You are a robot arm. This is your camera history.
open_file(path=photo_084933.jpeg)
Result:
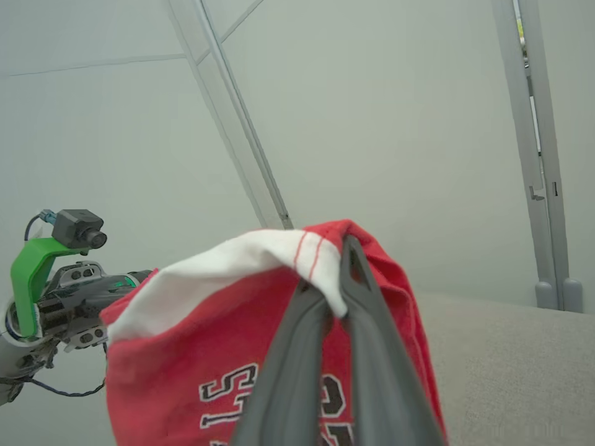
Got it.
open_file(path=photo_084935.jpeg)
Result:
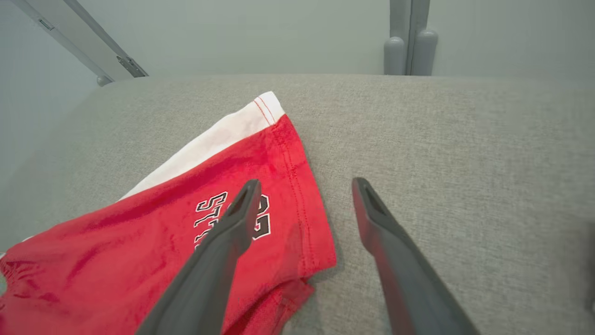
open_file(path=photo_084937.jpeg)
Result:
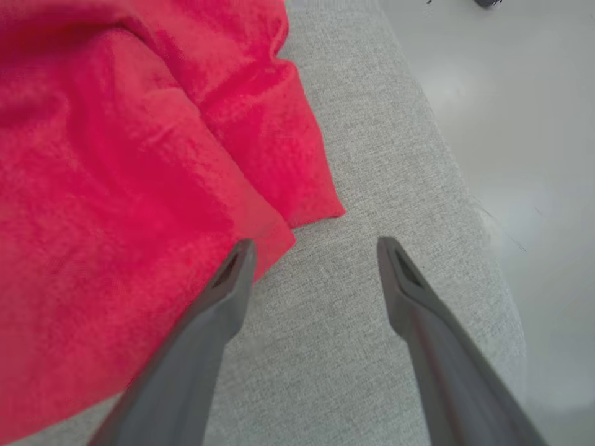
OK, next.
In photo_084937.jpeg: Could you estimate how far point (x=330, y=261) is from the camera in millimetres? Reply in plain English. Somewhere near 128 millimetres.
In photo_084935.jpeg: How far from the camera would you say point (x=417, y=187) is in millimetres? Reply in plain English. About 150 millimetres.
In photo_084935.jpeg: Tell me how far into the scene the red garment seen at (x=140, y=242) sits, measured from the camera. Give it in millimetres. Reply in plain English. It's 174 millimetres away.
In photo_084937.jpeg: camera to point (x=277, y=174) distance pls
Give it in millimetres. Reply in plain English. It's 121 millimetres away.
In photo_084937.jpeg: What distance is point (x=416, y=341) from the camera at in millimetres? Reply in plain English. About 75 millimetres from the camera.
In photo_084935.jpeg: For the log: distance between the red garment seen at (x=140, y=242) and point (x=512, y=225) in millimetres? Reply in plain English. Roughly 248 millimetres in a straight line.
